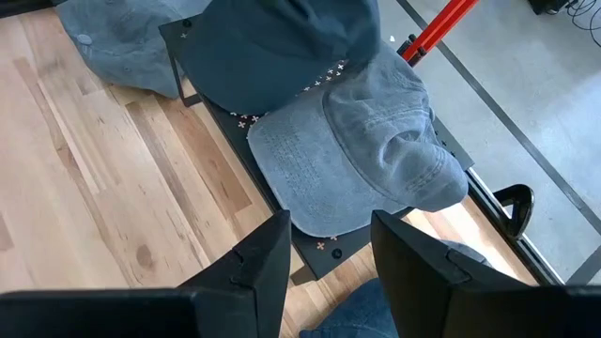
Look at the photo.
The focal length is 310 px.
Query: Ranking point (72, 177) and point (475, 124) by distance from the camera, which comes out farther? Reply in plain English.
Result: Point (475, 124) is the farther one.
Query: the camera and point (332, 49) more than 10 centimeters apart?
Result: yes
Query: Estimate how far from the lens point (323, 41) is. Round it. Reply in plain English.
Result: Depth: 27 centimeters.
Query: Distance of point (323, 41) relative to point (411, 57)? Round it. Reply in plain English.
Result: Close to 18 centimeters.
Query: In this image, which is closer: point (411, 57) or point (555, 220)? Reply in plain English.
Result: Point (411, 57).
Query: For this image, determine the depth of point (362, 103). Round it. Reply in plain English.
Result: That's 29 centimeters.
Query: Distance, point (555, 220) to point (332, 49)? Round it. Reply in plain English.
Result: Estimated: 174 centimeters.
